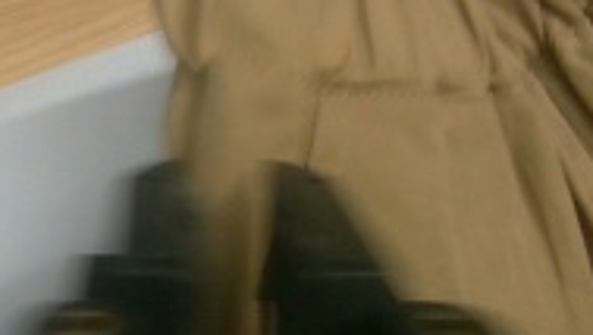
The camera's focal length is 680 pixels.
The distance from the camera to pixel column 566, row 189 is 202 millimeters.
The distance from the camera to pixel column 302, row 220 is 93 millimeters.
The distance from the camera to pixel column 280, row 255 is 90 millimeters.
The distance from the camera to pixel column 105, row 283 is 75 millimeters.
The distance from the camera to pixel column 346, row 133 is 198 millimeters.
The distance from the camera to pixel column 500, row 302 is 177 millimeters.
